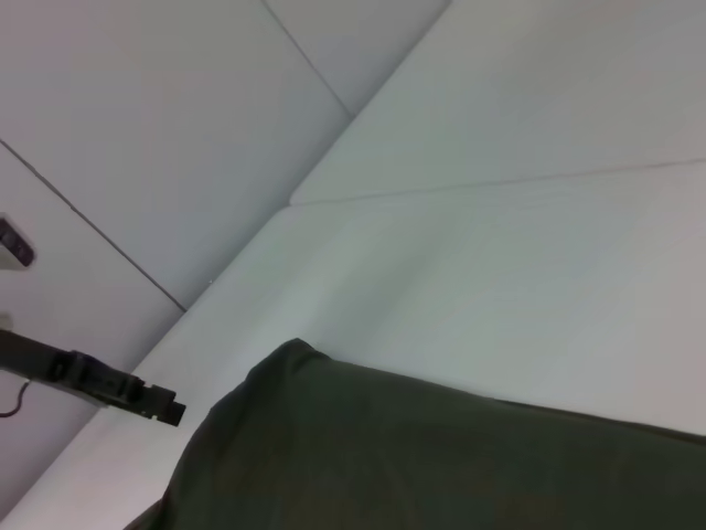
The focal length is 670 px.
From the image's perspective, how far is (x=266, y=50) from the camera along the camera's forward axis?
939 mm

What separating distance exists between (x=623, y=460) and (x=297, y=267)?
0.491 metres

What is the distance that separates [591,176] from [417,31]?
65.8 centimetres

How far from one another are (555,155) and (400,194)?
19.1cm

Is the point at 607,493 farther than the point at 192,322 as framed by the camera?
No

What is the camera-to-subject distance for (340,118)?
40.65 inches

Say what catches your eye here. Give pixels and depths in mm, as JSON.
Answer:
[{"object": "cloth", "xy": [364, 442], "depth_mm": 443}, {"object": "shirt", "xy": [441, 453], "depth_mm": 393}]

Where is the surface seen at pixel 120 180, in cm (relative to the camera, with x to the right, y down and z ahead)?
(-30.1, -11.0, 84.8)

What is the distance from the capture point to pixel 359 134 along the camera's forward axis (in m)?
0.960

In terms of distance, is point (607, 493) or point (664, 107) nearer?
point (607, 493)

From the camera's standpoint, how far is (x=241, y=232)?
949mm

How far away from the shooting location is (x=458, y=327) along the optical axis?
1.620 ft

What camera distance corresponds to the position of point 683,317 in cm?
37.5

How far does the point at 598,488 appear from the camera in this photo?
315 millimetres

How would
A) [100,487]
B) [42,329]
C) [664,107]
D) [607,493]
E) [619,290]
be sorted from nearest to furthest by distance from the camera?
[607,493], [619,290], [664,107], [100,487], [42,329]

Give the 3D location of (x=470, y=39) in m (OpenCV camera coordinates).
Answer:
(0.156, -0.320, 0.943)

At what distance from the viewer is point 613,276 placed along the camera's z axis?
43.0 centimetres

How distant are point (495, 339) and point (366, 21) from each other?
72.0 cm
